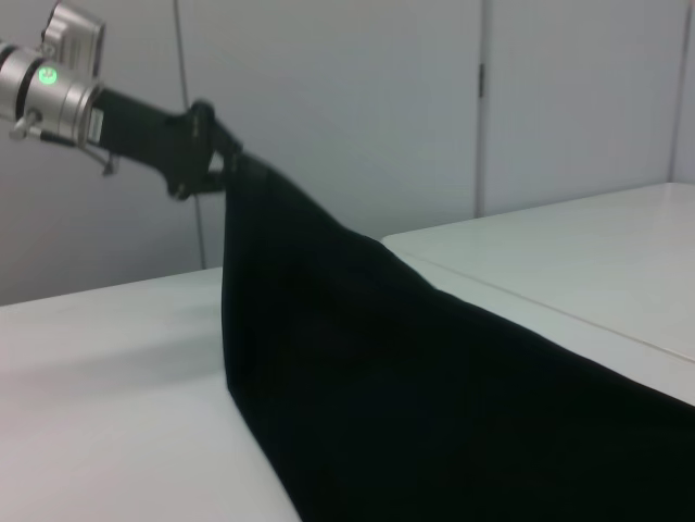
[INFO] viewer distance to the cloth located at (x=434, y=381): 18 inches
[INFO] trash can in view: no
